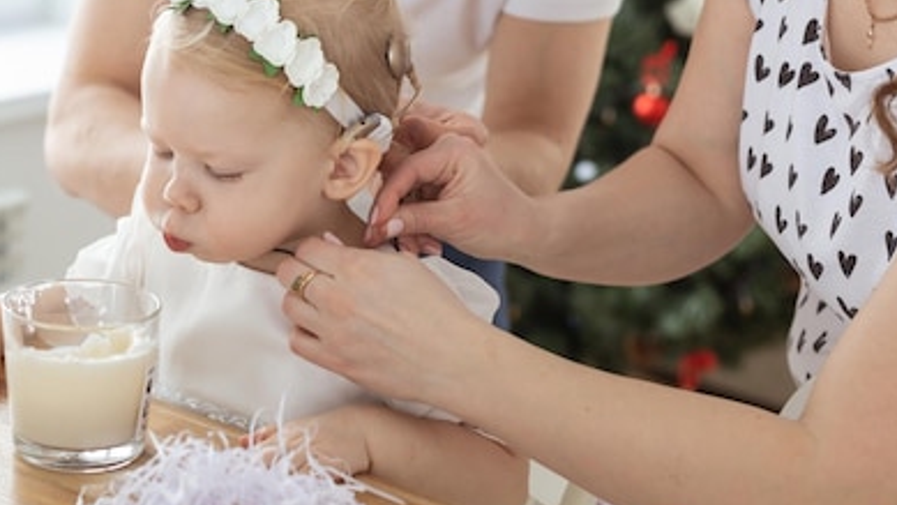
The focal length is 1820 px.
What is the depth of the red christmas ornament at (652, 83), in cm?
343.0
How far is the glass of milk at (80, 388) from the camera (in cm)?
128.8
